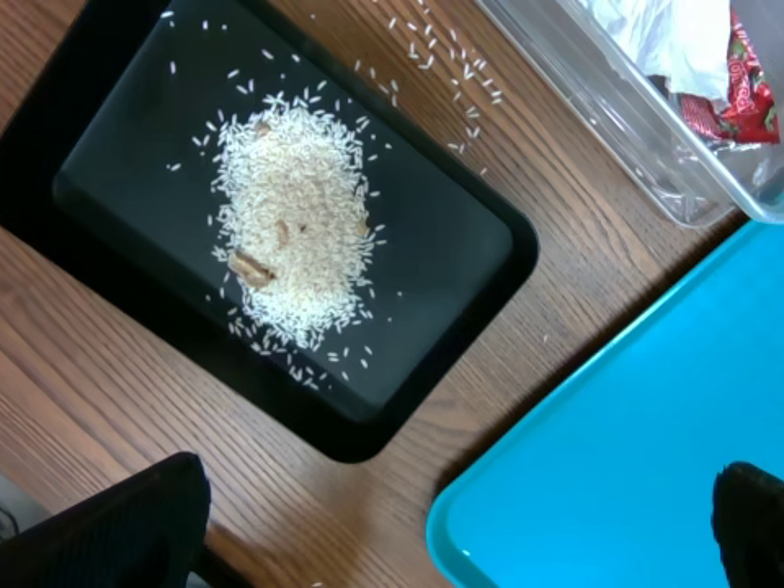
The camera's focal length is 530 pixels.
1. In the direction the gripper is pointing, how far off is the black tray at <82, 190>?
[A] 5.3 in
[B] 9.8 in
[C] 17.8 in
[D] 2.9 in
[B]
2. Is the gripper currently to the right of the black tray at <82, 190>, so that it must move left?
[A] No
[B] Yes
[B]
